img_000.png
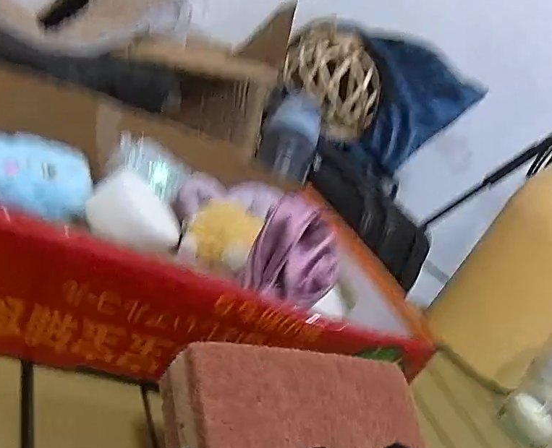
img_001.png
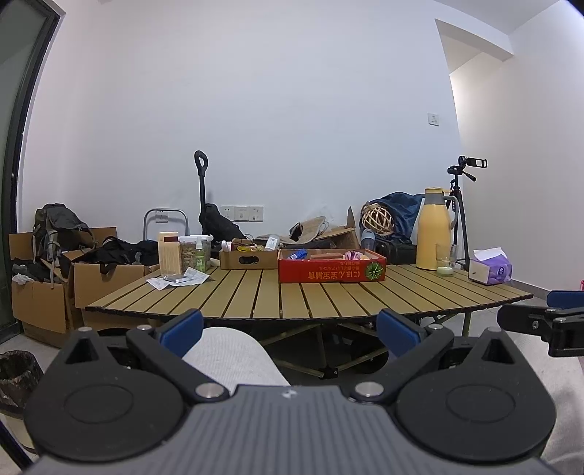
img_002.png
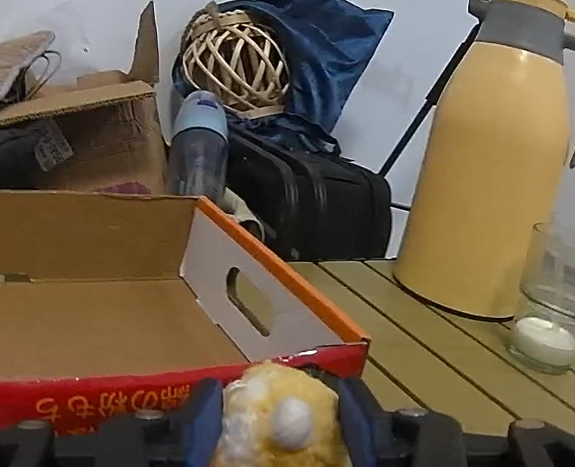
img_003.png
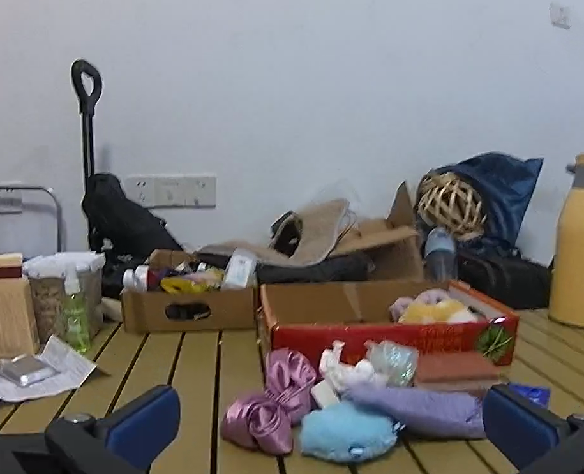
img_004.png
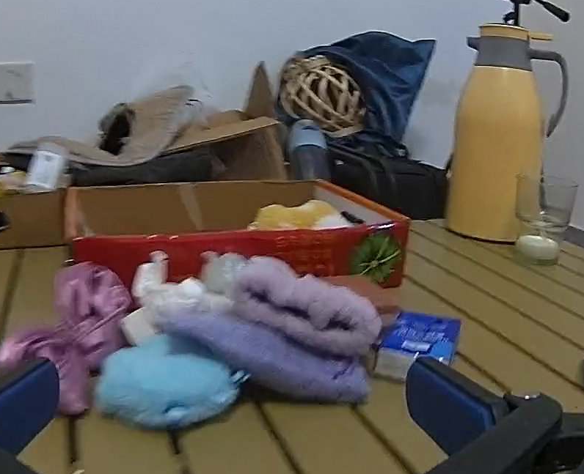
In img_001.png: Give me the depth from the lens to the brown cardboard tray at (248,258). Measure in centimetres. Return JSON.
{"answer_cm": 97.9}

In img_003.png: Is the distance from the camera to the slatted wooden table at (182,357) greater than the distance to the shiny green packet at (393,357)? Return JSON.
{"answer": true}

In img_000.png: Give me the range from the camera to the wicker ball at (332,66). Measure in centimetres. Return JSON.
{"answer_cm": 92.2}

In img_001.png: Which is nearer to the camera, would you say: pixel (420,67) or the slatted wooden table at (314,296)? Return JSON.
{"answer": "slatted wooden table at (314,296)"}

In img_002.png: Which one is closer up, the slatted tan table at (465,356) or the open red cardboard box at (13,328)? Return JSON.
{"answer": "open red cardboard box"}

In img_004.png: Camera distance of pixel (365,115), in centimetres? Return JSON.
{"answer_cm": 120.4}

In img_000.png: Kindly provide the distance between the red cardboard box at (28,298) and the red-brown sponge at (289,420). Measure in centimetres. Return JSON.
{"answer_cm": 11.2}

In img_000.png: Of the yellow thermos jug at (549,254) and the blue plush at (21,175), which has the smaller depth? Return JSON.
{"answer": "blue plush"}

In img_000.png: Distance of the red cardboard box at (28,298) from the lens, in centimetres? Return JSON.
{"answer_cm": 19.5}

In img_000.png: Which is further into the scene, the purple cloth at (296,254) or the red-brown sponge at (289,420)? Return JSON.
{"answer": "purple cloth"}

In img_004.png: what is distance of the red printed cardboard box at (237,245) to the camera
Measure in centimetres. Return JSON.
{"answer_cm": 47.8}

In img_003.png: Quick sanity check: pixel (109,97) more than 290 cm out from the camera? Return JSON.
{"answer": false}

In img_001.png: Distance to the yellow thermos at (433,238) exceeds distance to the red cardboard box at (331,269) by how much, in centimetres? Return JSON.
{"answer_cm": 12.2}

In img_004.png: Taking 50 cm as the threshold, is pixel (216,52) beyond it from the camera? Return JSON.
{"answer": true}

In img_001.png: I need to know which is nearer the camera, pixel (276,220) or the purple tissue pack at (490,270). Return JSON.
{"answer": "purple tissue pack at (490,270)"}

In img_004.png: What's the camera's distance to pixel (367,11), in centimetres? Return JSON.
{"answer_cm": 133.9}

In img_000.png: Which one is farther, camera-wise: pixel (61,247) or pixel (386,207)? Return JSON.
{"answer": "pixel (386,207)"}

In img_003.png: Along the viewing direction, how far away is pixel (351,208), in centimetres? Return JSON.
{"answer_cm": 130.7}

